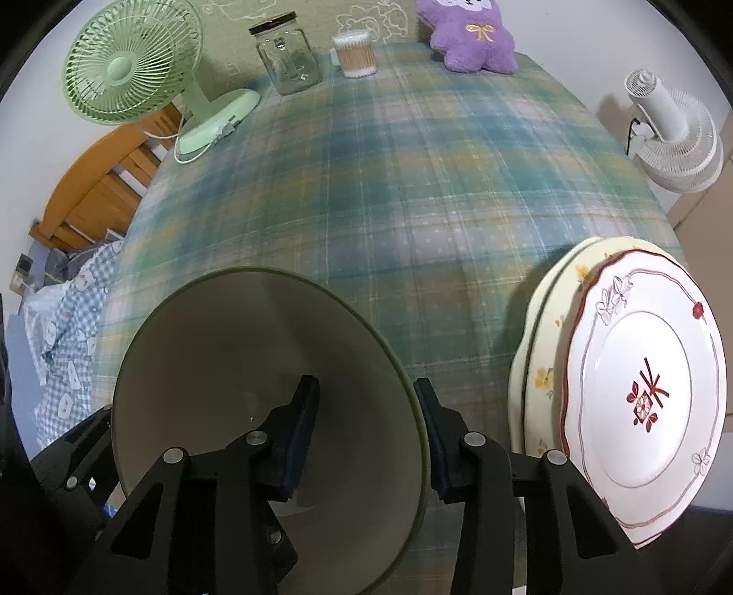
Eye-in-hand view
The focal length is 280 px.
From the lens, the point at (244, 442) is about 0.072 m away.
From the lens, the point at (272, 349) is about 0.110 m away.
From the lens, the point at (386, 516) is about 0.080 m away.
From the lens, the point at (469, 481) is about 0.062 m away.
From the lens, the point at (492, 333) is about 0.165 m away.
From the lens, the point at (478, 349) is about 0.164 m away.
